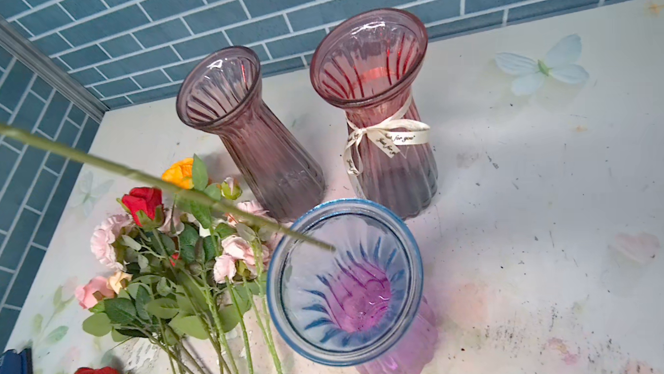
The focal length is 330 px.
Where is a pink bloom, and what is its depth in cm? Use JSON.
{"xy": [107, 233], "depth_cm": 47.8}
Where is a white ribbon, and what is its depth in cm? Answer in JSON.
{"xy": [386, 138], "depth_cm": 29.1}
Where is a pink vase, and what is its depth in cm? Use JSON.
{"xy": [242, 112], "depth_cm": 32.0}
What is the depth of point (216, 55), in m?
0.353
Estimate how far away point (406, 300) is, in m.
0.193
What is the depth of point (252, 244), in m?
0.460
